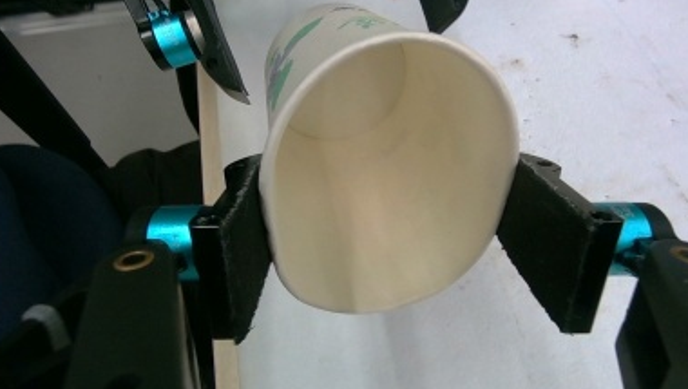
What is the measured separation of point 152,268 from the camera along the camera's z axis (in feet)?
0.217

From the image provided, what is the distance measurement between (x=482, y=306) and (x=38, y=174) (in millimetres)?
337

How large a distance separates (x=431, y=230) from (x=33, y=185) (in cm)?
32.0

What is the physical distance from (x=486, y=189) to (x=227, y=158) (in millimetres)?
189

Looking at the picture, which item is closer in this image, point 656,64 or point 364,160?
point 364,160

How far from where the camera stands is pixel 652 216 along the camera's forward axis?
0.075m

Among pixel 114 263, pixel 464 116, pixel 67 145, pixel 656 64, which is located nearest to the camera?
pixel 114 263

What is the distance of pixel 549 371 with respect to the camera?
18.3 centimetres

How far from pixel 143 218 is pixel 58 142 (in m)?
0.507

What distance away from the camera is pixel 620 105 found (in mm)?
249

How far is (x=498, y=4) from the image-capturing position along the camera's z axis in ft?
0.982

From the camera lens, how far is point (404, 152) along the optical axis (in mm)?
137

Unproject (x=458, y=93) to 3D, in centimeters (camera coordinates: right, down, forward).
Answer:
(2.9, -2.6, 10.0)

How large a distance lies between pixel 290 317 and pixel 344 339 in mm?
31

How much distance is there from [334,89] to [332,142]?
2.3 centimetres

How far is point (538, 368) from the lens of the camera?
0.184 meters

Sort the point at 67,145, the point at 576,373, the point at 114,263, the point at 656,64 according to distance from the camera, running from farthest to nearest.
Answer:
the point at 67,145, the point at 656,64, the point at 576,373, the point at 114,263

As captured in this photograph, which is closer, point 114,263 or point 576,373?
point 114,263

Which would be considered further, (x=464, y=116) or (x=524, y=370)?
(x=524, y=370)

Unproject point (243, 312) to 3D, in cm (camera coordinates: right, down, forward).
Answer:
(-2.0, 2.4, 8.0)

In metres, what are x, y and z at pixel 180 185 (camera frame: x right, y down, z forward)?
(-0.148, -0.008, 0.360)

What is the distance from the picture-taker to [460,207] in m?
0.110

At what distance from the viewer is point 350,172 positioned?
145 mm
